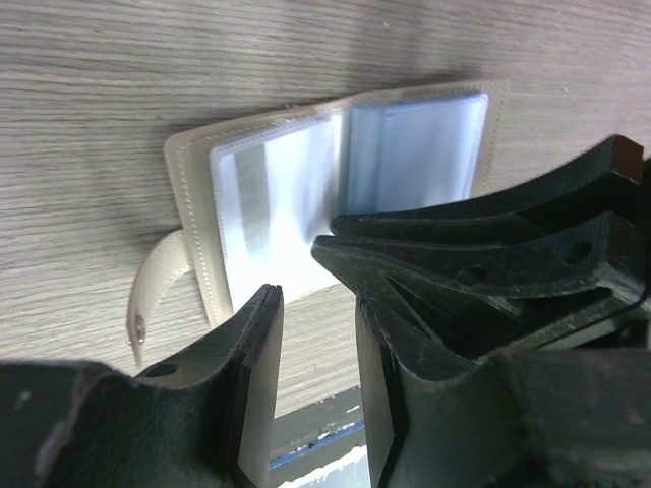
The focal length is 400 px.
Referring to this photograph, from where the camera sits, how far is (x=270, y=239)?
6.84 inches

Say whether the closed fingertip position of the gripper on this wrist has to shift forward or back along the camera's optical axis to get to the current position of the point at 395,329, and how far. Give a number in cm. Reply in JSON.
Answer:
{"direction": "back", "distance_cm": 5.1}

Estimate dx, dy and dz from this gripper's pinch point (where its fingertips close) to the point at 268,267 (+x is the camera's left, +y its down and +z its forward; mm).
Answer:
(23, -8, 33)

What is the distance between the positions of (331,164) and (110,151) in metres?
0.084

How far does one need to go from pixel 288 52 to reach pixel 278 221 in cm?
6.6

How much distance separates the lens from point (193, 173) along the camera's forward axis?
0.146m

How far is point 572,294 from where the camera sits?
0.109 meters

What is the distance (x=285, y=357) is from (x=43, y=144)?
0.172 metres

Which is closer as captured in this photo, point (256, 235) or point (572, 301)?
point (572, 301)

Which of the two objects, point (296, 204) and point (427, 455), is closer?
point (427, 455)

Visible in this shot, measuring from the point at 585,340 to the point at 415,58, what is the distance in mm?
127

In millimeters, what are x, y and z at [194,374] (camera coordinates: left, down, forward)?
(23, 23, 71)

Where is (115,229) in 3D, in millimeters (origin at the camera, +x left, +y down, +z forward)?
(78, -6, 147)

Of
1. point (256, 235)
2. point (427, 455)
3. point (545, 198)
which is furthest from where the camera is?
point (256, 235)

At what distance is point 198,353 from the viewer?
3.36 inches

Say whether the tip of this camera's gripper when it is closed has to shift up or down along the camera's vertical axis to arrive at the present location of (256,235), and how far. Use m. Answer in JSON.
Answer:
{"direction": "up", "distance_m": 0.023}

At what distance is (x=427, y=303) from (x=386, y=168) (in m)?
0.062

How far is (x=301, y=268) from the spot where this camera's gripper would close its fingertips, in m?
0.048

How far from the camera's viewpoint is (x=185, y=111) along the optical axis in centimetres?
13.6

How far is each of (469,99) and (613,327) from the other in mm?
117

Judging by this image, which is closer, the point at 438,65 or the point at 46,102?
the point at 46,102

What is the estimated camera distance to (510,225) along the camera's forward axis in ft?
0.467

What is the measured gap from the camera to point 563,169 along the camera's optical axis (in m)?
0.136

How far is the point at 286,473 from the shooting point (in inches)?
13.28

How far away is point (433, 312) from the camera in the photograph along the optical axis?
0.514ft

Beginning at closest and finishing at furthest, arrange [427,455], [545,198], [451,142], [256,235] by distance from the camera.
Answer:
[427,455]
[545,198]
[256,235]
[451,142]

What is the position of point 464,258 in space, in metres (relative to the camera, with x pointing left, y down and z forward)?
(-0.047, 0.004, 0.137)
